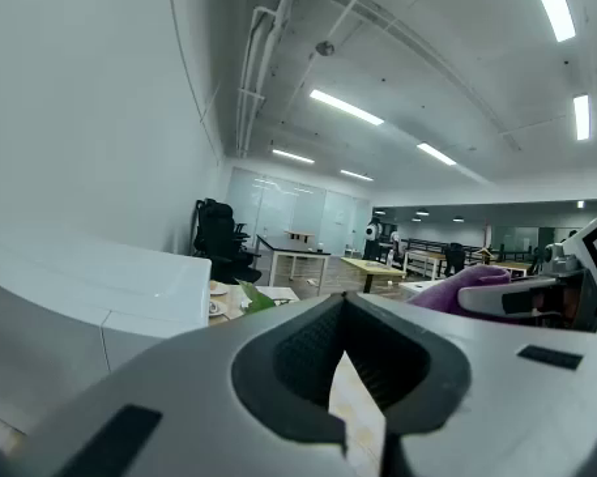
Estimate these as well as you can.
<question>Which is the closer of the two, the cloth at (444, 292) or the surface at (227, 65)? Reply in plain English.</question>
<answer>Out of the cloth at (444, 292) and the surface at (227, 65), closest to the camera is the cloth at (444, 292).</answer>
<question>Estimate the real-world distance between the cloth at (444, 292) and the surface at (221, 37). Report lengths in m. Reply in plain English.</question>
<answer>Measured in 3D, the distance from the cloth at (444, 292) to the surface at (221, 37) is 2.73 meters.</answer>
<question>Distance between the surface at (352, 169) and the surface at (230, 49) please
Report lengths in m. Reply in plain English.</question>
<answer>The real-world distance between the surface at (352, 169) and the surface at (230, 49) is approximately 4.67 meters.</answer>
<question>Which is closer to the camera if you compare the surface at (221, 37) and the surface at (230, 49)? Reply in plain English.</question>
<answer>The surface at (221, 37) and the surface at (230, 49) differ in depth, and the closer of them is the surface at (221, 37).</answer>
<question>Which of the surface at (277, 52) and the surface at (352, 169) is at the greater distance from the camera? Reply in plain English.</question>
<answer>Between the surface at (277, 52) and the surface at (352, 169), the object deeper in the scene is the surface at (352, 169).</answer>
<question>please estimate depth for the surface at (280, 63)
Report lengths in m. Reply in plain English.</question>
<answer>The surface at (280, 63) lies at roughly 2.59 meters from the camera.</answer>
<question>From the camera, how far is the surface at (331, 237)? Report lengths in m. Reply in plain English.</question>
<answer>The camera is separated from the surface at (331, 237) by 5.89 meters.</answer>
